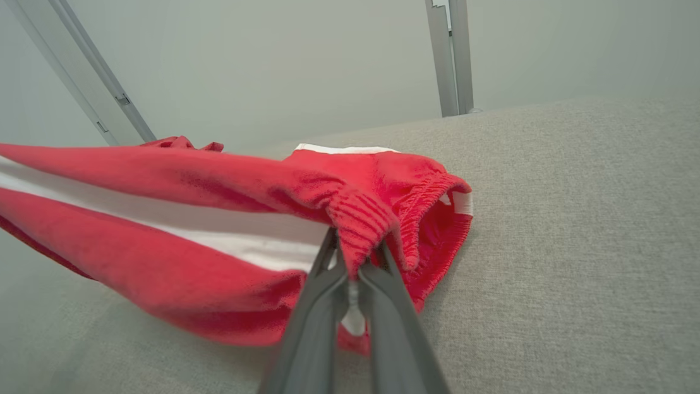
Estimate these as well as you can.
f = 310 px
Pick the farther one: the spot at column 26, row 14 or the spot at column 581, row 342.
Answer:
spot at column 26, row 14
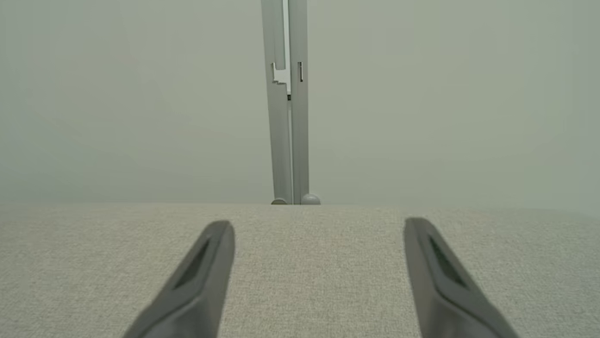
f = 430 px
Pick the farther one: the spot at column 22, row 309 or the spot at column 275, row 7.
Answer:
spot at column 275, row 7
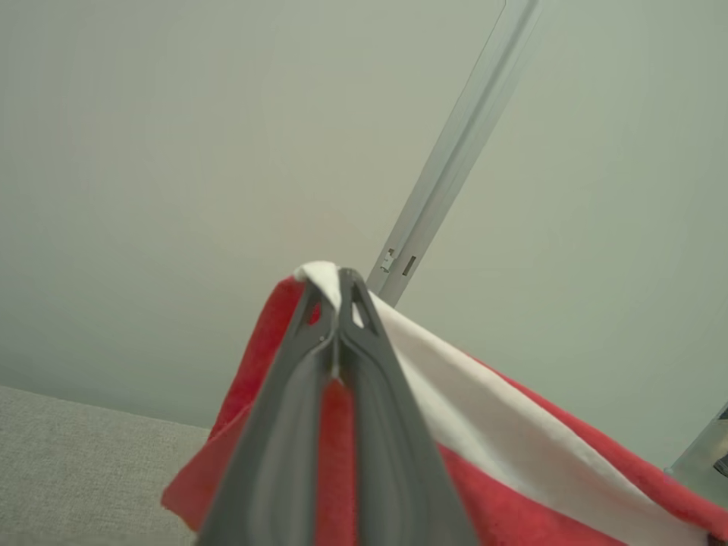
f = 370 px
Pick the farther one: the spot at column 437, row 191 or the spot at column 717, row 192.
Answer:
spot at column 717, row 192
